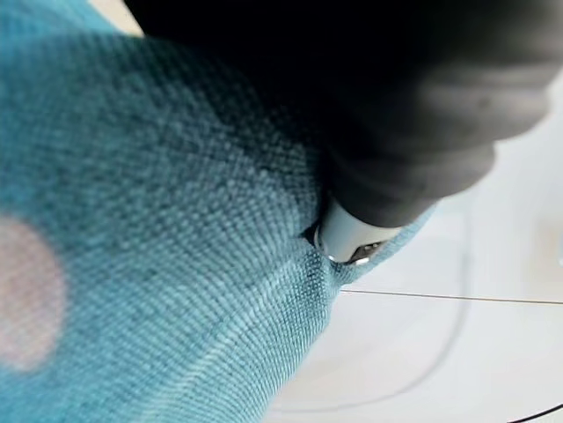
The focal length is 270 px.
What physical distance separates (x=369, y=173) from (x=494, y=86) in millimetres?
28

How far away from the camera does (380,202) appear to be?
75mm

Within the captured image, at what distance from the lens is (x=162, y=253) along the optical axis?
0.068m

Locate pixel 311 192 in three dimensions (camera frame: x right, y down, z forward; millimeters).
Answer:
(7, -10, 80)

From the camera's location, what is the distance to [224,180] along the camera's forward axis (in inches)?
2.67

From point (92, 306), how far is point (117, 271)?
1.1 centimetres

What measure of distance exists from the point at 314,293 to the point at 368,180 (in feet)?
0.160

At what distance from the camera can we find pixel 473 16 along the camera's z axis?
0.043 meters

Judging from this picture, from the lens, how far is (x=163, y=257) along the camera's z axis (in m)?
0.068

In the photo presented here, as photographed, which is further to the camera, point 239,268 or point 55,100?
point 239,268

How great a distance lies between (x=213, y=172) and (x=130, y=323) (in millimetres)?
44

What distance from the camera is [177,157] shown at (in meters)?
0.063

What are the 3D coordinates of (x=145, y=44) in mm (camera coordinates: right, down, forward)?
(-30, -39, 59)

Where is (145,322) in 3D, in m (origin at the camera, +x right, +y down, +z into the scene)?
(-0.037, 0.025, 0.073)

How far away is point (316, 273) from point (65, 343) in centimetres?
7.2

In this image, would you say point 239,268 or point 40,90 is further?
point 239,268

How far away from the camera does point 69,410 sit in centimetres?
7.3

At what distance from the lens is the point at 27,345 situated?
63mm

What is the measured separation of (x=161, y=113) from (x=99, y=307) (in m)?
0.048

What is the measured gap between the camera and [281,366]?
0.115m
